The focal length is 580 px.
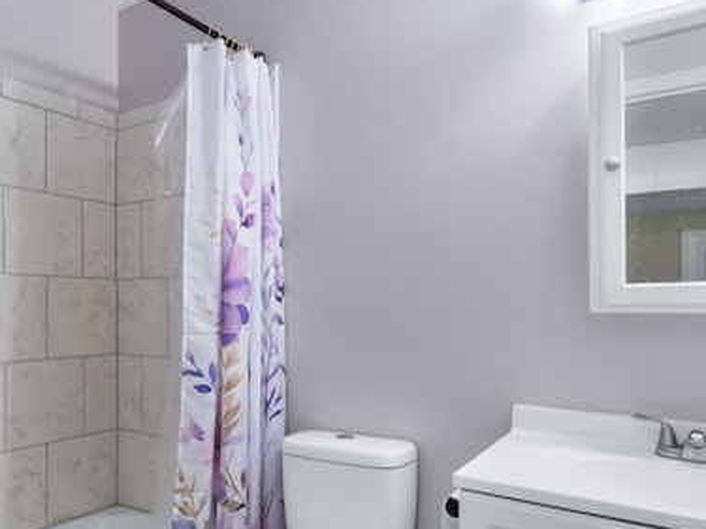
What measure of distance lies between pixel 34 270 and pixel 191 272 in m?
0.78

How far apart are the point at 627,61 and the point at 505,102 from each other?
0.29m

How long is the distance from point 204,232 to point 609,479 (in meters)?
1.20

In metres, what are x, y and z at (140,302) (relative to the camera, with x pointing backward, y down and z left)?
(-2.25, 0.15, 0.87)

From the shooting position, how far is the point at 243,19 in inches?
83.5

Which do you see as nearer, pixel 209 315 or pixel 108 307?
pixel 209 315

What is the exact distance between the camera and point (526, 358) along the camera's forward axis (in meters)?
1.58

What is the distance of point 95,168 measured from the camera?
228 centimetres

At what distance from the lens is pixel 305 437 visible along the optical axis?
173 cm

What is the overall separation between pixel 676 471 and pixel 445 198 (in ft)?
2.86

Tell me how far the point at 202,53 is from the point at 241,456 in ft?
4.01

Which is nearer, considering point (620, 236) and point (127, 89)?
point (620, 236)

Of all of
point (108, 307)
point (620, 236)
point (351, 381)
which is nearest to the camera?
point (620, 236)

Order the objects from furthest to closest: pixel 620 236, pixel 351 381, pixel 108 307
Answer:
pixel 108 307, pixel 351 381, pixel 620 236

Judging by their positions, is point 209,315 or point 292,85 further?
point 292,85

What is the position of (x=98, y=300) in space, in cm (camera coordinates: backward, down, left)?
(-224, 14, 104)

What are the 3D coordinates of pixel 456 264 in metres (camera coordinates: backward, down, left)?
(-1.68, 0.01, -0.28)

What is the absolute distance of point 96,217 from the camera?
2271 millimetres

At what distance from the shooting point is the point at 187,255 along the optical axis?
1.65 m

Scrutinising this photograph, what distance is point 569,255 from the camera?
1.55 m

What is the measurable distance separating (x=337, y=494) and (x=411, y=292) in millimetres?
621

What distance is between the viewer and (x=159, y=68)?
7.68 ft

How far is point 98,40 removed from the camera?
2.38 meters
